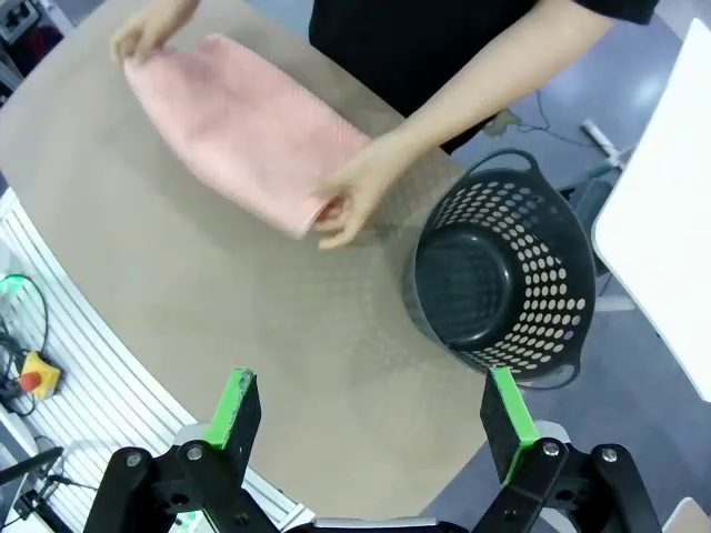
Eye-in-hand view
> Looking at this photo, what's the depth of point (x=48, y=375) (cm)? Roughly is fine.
64 cm
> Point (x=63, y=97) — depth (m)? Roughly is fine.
0.62 m
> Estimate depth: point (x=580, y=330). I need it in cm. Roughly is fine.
46 cm
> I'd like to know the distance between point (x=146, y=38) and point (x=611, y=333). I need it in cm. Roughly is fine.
205 cm
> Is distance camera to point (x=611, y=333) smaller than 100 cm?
no
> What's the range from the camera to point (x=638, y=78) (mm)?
1884 mm
